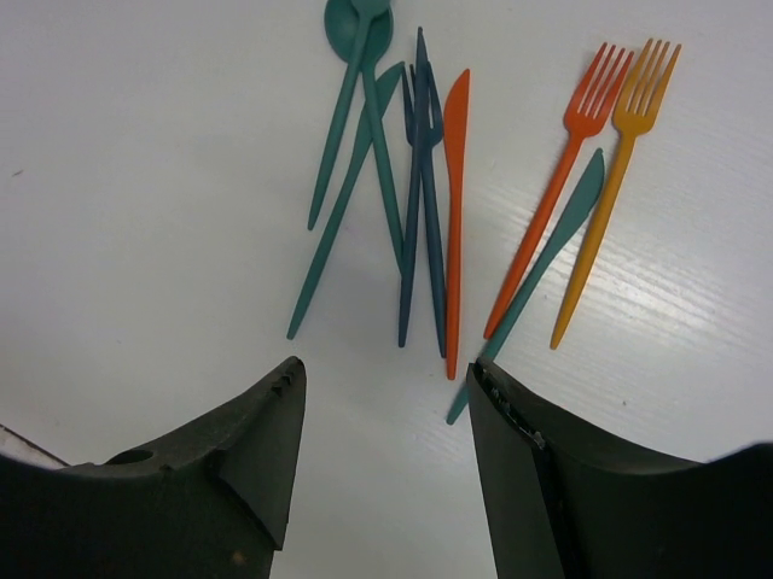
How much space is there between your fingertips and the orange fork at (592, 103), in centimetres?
My estimate: 21.3 cm.
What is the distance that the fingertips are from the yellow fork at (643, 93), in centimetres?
Looks like 22.6 cm.
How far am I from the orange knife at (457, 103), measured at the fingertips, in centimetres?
approx 19.5 cm
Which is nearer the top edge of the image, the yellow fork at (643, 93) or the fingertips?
The yellow fork at (643, 93) is nearer the top of the image than the fingertips.
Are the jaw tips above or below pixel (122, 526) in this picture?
The jaw tips appear above pixel (122, 526) in the picture.
